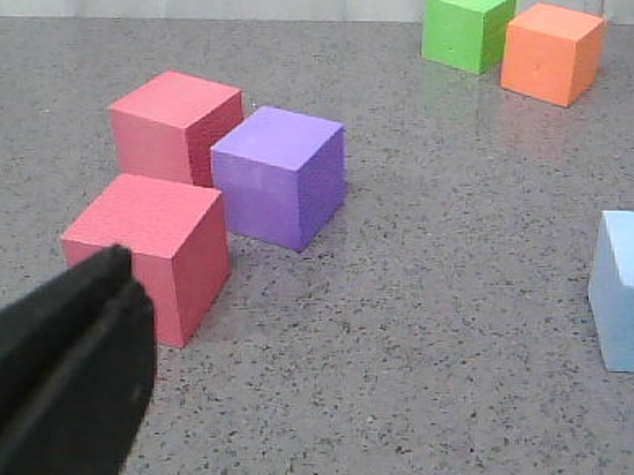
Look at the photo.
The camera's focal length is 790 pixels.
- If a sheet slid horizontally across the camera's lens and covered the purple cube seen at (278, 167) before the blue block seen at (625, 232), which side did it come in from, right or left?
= left
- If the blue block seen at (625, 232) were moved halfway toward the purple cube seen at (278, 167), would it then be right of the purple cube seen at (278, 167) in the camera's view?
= yes
